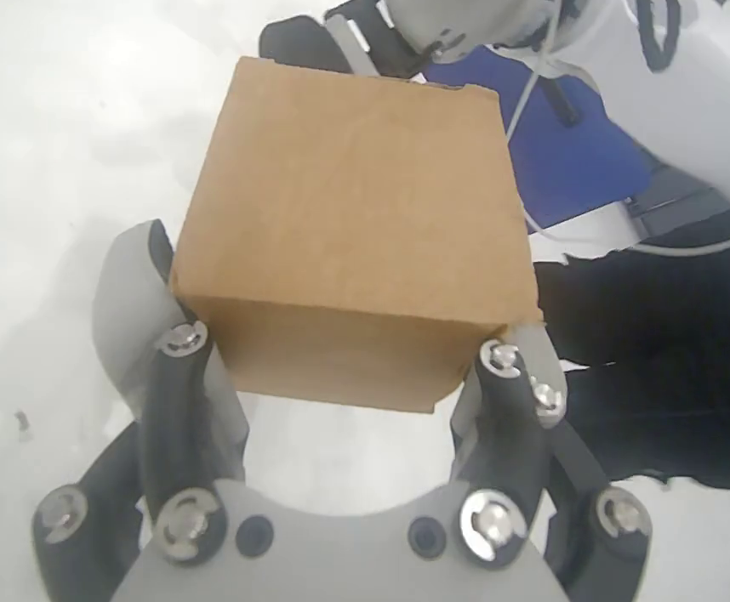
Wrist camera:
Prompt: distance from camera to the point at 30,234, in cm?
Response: 17.3cm

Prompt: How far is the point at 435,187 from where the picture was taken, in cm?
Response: 9.6cm

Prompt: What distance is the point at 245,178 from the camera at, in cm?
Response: 9.4cm

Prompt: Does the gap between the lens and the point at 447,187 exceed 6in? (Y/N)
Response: N

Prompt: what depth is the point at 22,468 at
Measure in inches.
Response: 6.1in

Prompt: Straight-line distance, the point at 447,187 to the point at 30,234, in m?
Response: 0.189m

